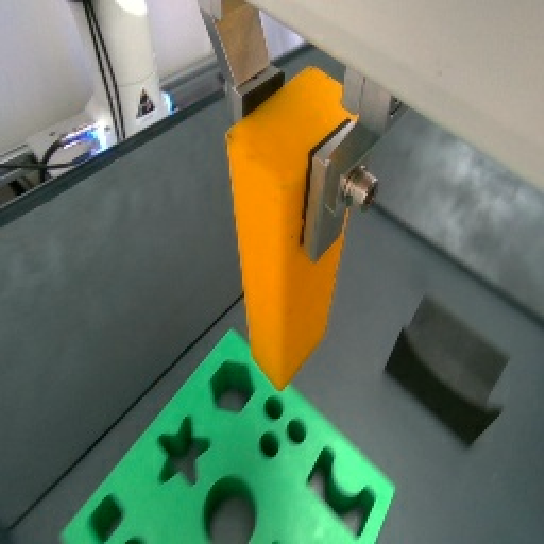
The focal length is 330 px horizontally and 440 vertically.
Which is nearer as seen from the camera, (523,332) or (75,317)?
(75,317)

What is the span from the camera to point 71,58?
737 millimetres

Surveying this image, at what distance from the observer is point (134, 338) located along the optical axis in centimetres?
42.1

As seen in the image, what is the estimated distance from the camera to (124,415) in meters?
0.413

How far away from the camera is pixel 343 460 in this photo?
0.347m

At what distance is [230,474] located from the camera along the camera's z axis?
33.7cm

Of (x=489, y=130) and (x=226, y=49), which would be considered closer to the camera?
(x=489, y=130)

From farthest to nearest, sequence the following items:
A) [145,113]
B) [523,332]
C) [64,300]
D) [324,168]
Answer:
[145,113] → [523,332] → [64,300] → [324,168]

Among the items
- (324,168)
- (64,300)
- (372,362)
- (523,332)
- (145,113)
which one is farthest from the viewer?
(145,113)

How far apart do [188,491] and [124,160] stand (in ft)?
0.992

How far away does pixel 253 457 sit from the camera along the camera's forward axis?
1.133ft

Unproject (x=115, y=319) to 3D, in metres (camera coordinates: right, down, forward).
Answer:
(-0.185, 0.042, 0.409)

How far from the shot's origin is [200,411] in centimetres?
37.0

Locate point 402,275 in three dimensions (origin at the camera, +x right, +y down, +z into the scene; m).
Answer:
(0.228, 0.001, 0.553)

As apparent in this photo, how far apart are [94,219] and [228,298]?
0.196 metres

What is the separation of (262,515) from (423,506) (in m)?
0.191

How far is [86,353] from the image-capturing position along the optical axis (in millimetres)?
389

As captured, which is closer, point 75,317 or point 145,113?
point 75,317

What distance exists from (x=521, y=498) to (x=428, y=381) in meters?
0.136

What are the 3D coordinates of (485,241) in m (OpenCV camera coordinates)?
(0.363, -0.041, 0.544)

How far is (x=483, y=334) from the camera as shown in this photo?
0.496 metres

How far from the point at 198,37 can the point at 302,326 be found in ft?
3.253

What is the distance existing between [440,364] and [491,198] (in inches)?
9.60
